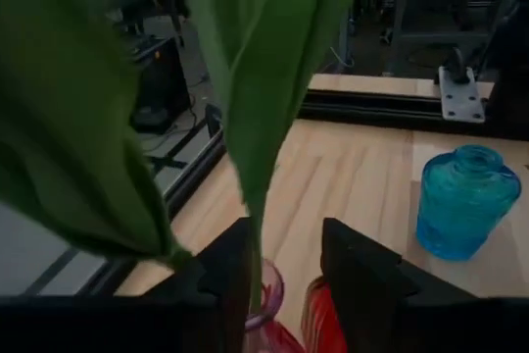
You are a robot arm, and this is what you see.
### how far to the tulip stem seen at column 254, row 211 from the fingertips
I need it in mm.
15 millimeters.

